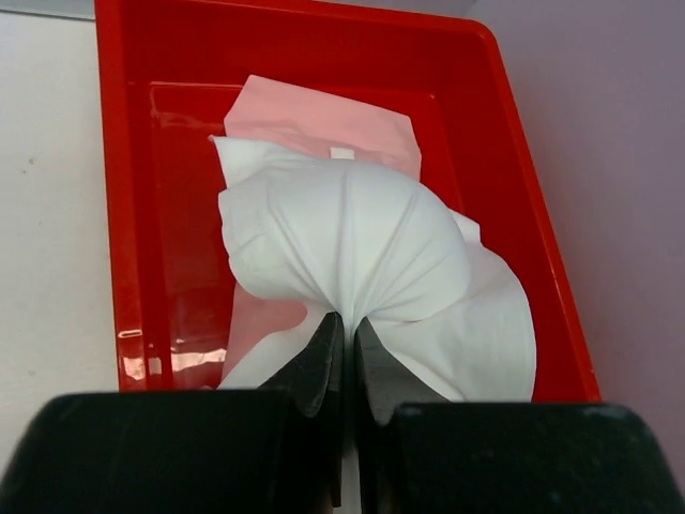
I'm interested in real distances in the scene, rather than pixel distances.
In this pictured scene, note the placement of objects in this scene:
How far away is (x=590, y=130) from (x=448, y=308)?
255mm

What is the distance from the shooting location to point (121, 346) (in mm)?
200

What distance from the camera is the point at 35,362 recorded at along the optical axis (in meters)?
0.25

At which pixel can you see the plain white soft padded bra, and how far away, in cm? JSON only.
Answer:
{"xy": [353, 246], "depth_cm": 14.1}

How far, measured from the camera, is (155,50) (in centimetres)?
29.0

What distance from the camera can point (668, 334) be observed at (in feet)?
0.92

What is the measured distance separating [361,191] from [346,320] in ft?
0.16

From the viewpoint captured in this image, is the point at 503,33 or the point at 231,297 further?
the point at 503,33

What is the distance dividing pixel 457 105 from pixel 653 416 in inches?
11.38

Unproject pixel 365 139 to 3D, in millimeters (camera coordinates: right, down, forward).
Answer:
(12, -103, 351)

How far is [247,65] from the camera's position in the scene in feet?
1.05

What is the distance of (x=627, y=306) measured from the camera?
0.999ft

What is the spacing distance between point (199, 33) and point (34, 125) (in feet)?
0.43

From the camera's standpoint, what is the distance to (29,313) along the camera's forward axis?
0.26 metres

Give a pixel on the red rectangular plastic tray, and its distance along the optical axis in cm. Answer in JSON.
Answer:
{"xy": [123, 214], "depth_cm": 21.5}

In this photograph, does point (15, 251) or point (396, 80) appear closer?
point (15, 251)

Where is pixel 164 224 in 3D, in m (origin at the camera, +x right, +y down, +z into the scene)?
(-0.131, -0.028, 0.294)

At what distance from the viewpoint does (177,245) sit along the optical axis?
29.3cm

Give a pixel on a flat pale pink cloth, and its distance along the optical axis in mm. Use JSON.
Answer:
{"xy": [321, 123], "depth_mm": 341}

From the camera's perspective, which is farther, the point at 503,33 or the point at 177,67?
the point at 503,33
